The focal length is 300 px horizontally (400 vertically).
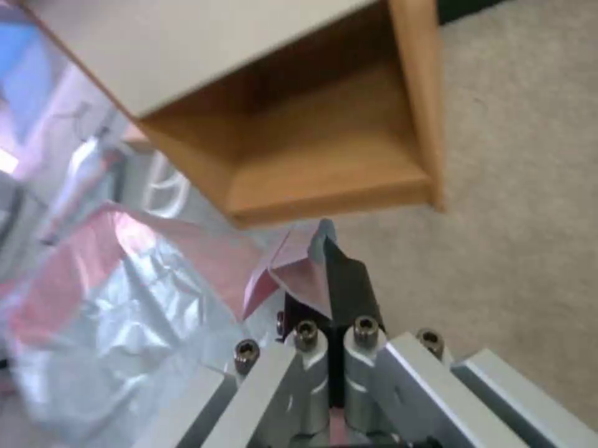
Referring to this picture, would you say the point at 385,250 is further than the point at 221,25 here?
Yes

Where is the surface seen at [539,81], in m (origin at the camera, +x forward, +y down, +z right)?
(0.460, -0.165, 0.368)

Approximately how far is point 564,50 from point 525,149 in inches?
5.67

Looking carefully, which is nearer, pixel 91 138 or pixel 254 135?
pixel 254 135

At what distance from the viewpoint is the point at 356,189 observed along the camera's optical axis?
47.0cm

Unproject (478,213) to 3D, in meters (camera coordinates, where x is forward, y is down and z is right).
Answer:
(0.436, -0.012, 0.258)

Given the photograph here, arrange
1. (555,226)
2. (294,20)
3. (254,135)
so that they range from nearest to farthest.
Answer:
(294,20)
(555,226)
(254,135)

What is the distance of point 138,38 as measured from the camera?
0.350 m

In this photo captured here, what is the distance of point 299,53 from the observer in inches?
26.00

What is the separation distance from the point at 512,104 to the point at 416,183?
7.58 inches

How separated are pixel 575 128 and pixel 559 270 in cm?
16.2

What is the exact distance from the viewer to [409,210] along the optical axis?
48.5 cm

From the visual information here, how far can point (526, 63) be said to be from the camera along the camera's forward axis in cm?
48.1

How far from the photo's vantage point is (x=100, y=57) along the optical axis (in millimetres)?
378

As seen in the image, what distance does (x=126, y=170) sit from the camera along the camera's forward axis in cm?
100.4

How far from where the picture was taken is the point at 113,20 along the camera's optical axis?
33.6cm

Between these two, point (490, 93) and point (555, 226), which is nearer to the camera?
point (555, 226)

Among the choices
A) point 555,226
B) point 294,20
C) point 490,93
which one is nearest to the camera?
point 294,20

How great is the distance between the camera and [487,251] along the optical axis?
41.2 cm

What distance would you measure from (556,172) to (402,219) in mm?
205

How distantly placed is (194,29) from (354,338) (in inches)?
13.06

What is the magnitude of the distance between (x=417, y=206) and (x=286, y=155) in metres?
0.239

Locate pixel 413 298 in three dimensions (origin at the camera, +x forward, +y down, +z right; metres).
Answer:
(0.435, 0.080, 0.163)
